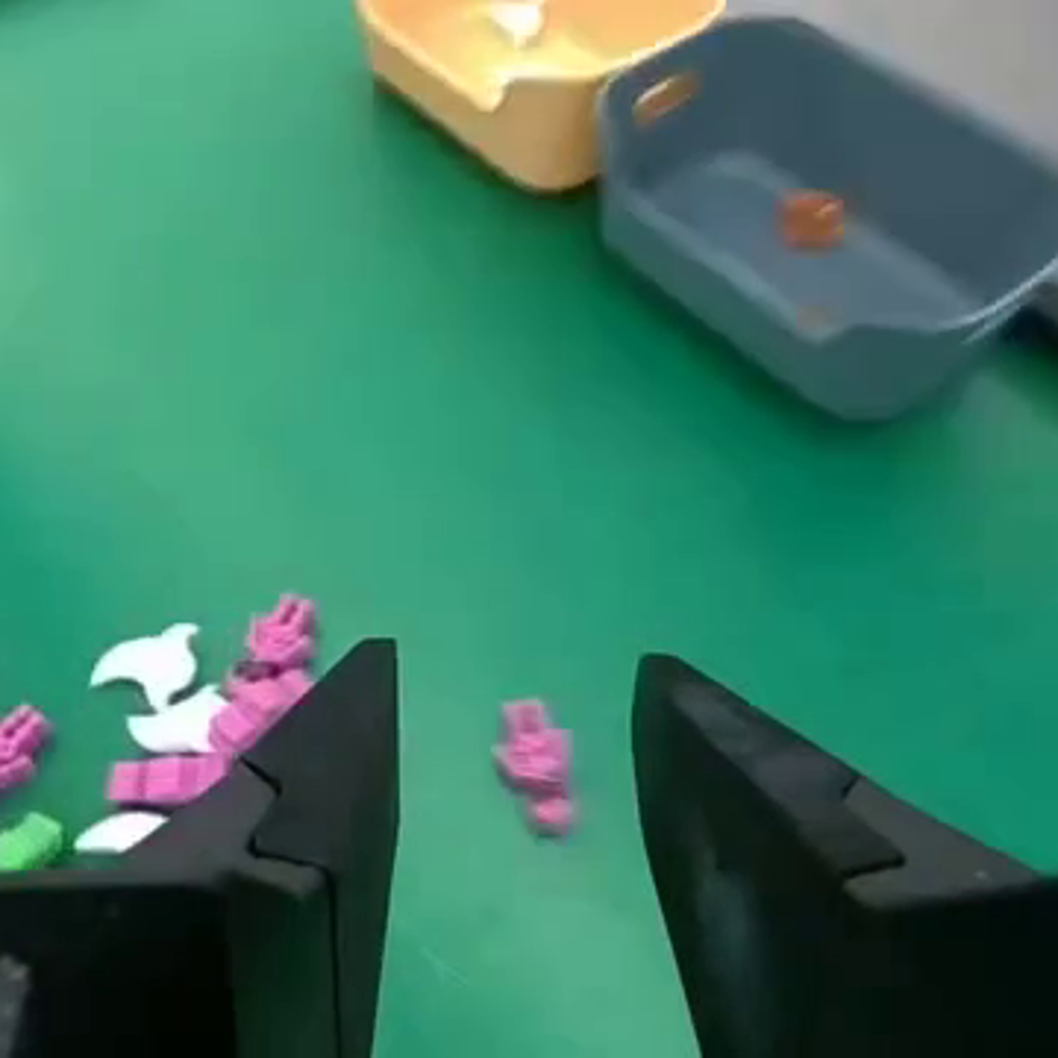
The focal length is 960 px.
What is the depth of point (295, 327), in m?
0.348
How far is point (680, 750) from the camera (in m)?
0.086
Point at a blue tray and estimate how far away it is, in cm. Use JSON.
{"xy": [862, 204], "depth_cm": 34.8}
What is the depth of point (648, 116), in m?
0.357
